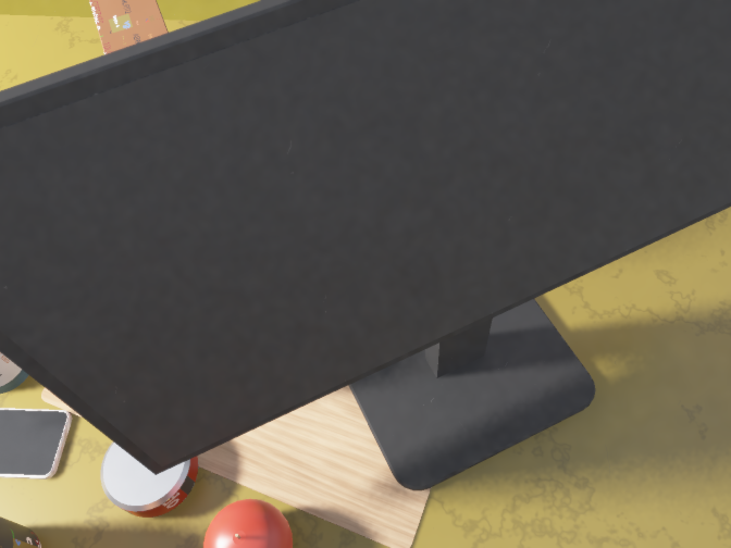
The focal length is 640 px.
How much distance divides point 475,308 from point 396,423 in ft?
0.54

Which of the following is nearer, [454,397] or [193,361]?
[193,361]

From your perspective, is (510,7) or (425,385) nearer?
(510,7)

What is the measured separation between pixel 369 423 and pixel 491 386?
127 mm

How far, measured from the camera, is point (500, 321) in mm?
680

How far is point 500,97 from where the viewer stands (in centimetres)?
33.6

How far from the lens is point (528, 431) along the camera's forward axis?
616mm

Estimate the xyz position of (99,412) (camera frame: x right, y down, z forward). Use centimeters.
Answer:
(-16.6, 8.7, 40.0)

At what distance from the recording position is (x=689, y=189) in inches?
21.12

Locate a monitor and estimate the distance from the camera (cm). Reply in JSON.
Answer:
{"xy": [338, 206], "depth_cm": 34.6}

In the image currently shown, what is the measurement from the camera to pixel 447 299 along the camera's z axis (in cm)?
49.5

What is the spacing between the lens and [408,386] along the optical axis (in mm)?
647

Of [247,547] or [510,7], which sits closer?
[510,7]

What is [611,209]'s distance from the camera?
1.640 ft

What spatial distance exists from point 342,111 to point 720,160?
1.219 feet

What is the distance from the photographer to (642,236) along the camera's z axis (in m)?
0.57

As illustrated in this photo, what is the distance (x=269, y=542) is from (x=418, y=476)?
150 millimetres

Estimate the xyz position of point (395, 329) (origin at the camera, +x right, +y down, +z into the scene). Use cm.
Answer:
(2.3, 4.3, 49.6)
